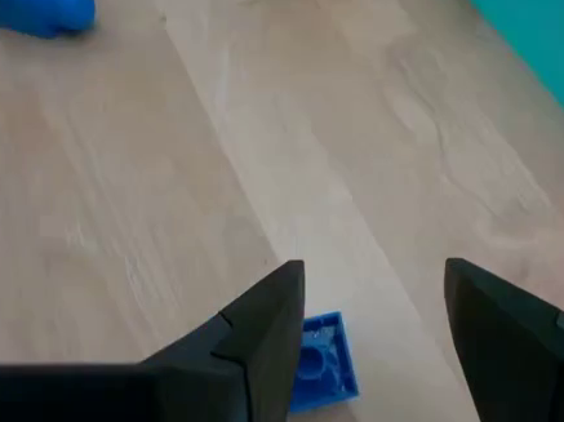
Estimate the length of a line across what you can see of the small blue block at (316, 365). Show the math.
Actual span ≈ 3.1 cm
Opposite edges: (307, 319), (325, 405)
Span in the image = sqrt((325 - 307)^2 + (405 - 319)^2) = 88 px
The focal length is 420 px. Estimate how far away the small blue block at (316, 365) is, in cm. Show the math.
Distance = focal length * actual span / span in the image = 420 * 3.1 / 88 = 14.8 cm
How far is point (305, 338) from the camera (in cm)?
16.2
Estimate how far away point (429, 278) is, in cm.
19.7
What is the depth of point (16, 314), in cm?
17.6
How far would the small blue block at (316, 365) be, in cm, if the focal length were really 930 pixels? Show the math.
Distance = focal length * actual span / span in the image = 930 * 3.1 / 88 = 32.8 cm
